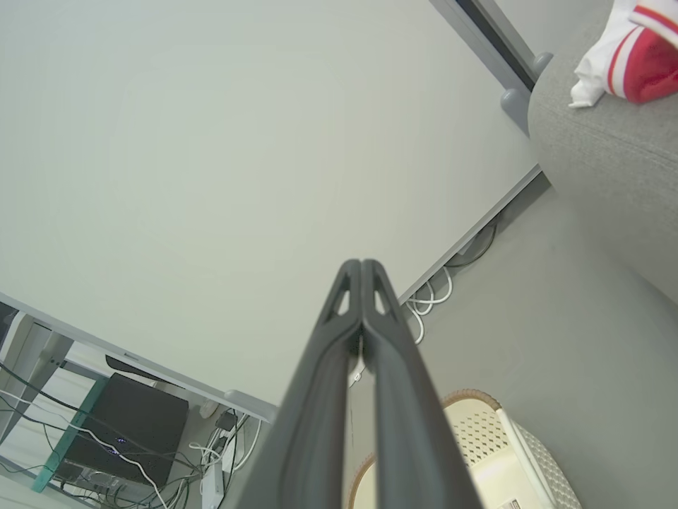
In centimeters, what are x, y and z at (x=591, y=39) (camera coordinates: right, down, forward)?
(23.6, -20.3, 29.6)

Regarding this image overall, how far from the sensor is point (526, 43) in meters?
0.559

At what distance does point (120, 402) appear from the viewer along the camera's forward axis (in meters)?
1.814

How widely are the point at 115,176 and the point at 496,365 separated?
76.1cm

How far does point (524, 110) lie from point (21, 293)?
1073 mm

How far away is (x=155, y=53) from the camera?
0.543m

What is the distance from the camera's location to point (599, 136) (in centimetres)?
25.7

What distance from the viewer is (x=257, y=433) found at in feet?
3.973

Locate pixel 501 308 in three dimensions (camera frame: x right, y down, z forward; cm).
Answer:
(31.8, 10.7, 65.6)

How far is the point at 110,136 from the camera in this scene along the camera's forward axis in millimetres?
601

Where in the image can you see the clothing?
[671,50]

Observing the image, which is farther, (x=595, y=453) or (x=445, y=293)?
(x=445, y=293)

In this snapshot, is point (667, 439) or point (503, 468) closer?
point (667, 439)

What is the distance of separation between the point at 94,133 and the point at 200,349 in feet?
1.663

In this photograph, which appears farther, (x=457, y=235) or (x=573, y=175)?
(x=457, y=235)

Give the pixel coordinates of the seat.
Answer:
(677, 184)

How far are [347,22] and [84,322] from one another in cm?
81.4

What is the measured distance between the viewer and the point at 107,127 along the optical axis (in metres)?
0.594

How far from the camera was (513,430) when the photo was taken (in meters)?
0.352
